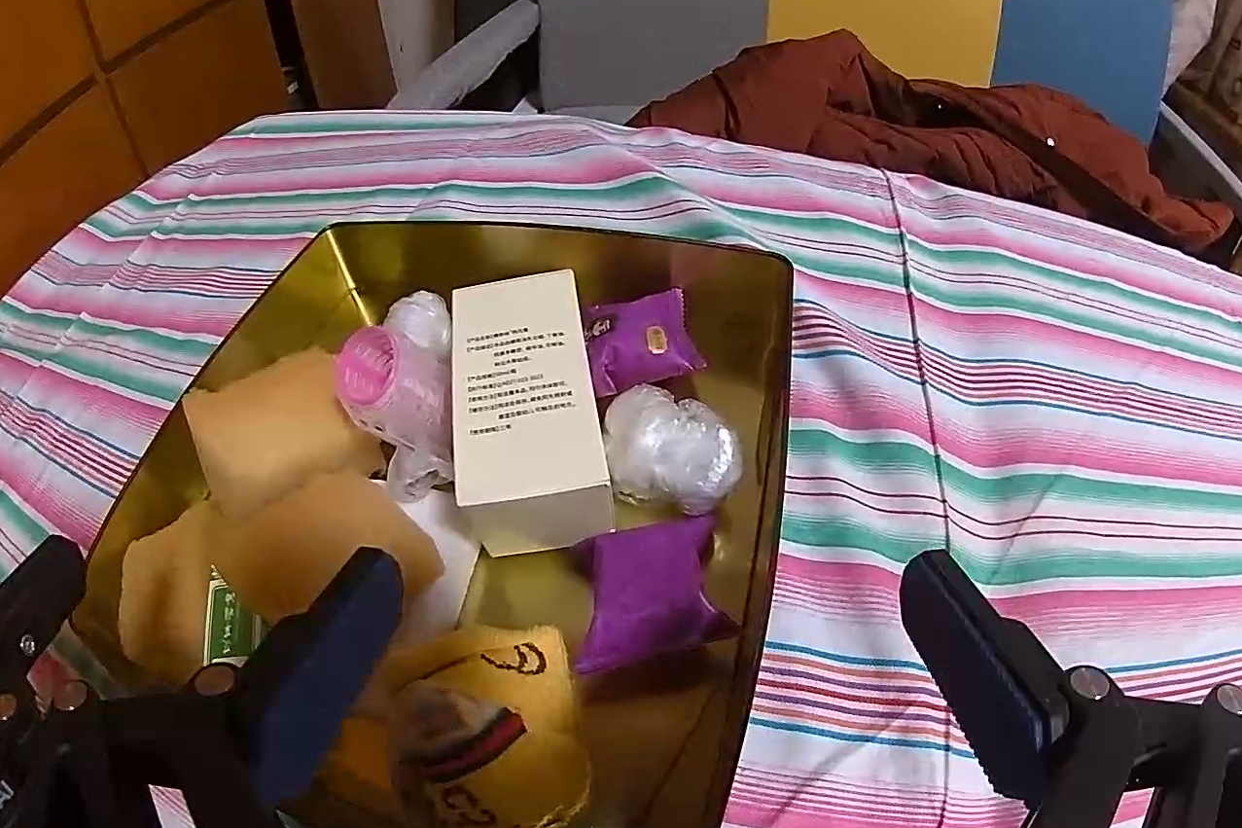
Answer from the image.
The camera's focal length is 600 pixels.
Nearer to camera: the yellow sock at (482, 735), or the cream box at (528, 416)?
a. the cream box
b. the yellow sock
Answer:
b.
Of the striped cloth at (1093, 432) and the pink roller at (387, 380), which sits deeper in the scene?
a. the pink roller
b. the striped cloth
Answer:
b.
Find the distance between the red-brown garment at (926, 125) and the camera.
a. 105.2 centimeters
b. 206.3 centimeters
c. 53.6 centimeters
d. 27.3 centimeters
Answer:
c.
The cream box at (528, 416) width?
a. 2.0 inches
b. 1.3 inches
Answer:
a.
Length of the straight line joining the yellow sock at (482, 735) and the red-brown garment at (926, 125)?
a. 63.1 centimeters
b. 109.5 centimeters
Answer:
a.
